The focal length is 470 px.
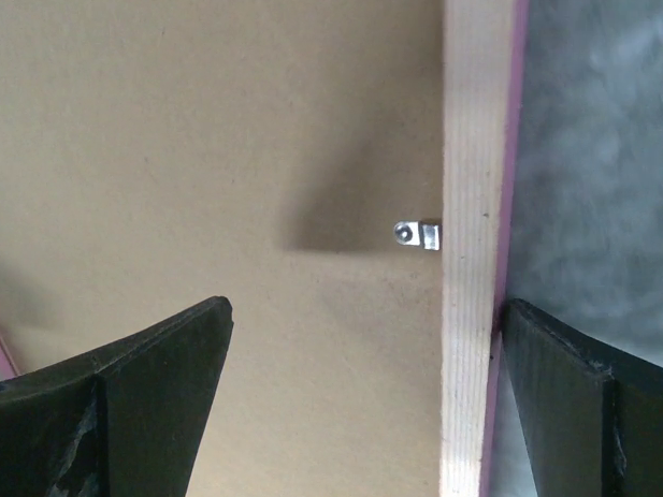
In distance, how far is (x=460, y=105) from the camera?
4.52 inches

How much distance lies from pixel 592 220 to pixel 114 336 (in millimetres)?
248

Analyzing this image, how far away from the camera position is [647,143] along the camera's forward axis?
0.356 feet

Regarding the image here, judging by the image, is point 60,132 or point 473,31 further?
point 60,132

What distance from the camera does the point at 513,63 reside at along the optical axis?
107mm

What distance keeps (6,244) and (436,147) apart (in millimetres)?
265

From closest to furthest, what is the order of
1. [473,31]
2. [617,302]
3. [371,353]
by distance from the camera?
[473,31]
[617,302]
[371,353]

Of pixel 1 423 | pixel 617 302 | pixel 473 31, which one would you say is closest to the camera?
pixel 1 423

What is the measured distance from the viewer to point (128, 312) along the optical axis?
25.4 centimetres

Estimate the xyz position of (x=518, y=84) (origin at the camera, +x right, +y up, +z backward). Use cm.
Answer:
(4.8, 4.2, -11.4)

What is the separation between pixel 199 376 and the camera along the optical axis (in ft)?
0.42

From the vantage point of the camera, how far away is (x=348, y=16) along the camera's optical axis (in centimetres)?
13.3

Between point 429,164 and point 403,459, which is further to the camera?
point 403,459

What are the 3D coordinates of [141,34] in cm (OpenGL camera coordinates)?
(-6.8, 7.7, -17.5)

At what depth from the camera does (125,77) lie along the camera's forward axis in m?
0.19

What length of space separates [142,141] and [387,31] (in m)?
0.12

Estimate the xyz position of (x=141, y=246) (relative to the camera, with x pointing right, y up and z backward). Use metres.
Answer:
(-0.087, 0.001, -0.226)

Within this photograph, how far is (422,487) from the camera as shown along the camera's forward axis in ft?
0.65

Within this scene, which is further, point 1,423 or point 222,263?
point 222,263

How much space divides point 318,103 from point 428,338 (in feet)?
0.29

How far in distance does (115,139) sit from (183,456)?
0.14m

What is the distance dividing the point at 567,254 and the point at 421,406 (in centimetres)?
8.5

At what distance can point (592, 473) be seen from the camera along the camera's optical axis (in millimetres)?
79
